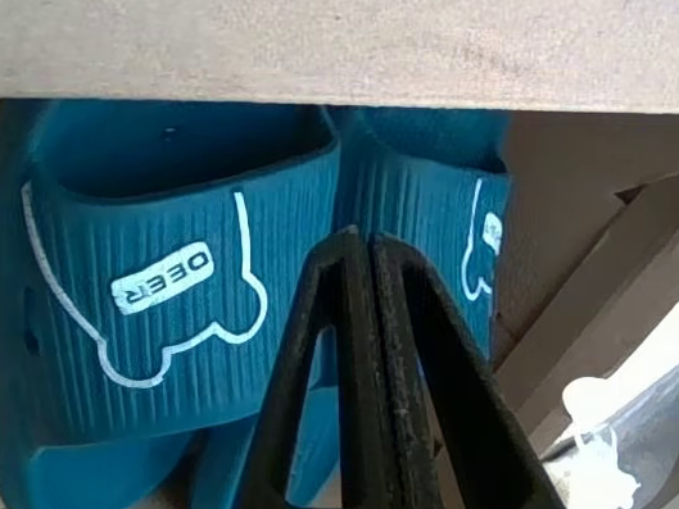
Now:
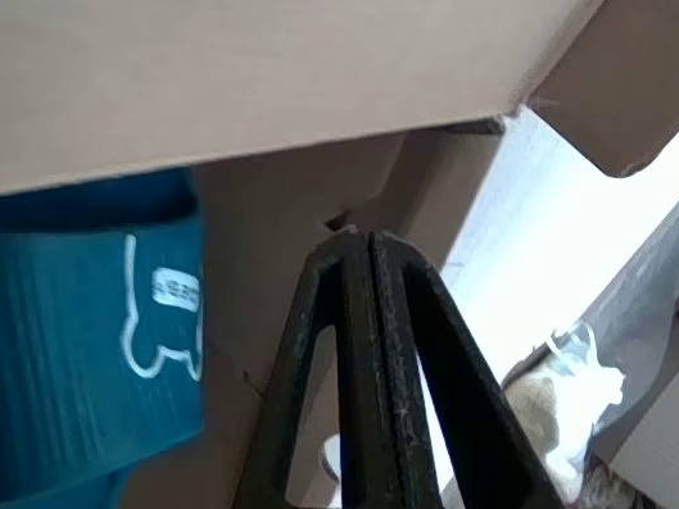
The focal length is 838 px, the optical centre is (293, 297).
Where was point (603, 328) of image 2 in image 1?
[623, 435]
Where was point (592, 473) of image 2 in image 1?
out of view
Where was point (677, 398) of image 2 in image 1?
out of view
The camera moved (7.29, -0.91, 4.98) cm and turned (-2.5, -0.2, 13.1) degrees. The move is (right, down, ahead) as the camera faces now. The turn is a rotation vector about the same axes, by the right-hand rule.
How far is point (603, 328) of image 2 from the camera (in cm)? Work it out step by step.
Same point in image 1: (623, 435)
Lens distortion: small
With the camera's turn undone = (623, 435) rotated by (2.5, 0.2, -13.1) degrees = (643, 320)
Disparity in x = 643 - 603 = 40 px
Pixels from centre = 643 - 293 = 350 px
Depth = (focal length * move right - pixels from centre * move ahead) / disparity = (838 * 7.29 - 350 * 4.98) / 40 = (6109.02 - 1743) / 40 = 4366.02 / 40 = 109.2 cm
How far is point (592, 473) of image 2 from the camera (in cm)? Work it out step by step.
Same point in image 1: out of view, so can't triangulate
Estimated depth ≈ 127.0 cm
